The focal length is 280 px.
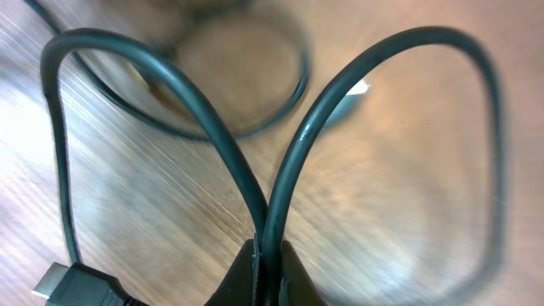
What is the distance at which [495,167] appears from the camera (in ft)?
0.597

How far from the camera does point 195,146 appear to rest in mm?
189

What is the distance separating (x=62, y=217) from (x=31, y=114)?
0.249 ft

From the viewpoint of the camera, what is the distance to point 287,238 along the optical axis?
19.1 cm

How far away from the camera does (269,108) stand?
0.185m

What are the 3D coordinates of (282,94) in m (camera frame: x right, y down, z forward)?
(0.009, -0.038, 0.184)

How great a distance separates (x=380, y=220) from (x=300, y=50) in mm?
127

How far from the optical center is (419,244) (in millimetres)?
187

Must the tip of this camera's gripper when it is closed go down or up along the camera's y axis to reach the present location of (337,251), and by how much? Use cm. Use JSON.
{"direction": "down", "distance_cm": 3.3}

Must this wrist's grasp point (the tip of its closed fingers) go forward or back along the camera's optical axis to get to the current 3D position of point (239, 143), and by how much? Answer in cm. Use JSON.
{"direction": "forward", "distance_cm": 9.3}

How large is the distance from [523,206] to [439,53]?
117 mm

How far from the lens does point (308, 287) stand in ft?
0.204

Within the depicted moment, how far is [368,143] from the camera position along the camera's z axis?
7.25 inches

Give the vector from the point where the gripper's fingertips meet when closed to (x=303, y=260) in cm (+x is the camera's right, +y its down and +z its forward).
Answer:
(2.4, 4.0, 9.7)

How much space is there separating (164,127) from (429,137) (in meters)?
0.179

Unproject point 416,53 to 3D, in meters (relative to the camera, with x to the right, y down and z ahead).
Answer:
(0.096, -0.064, 0.179)

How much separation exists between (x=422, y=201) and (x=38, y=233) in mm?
272

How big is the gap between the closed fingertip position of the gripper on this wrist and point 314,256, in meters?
0.108

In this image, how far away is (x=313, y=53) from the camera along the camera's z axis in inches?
7.15

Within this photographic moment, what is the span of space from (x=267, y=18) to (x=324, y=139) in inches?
3.50

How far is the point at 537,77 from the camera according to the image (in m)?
0.177

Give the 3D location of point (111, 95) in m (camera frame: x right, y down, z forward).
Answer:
(-0.109, -0.039, 0.189)
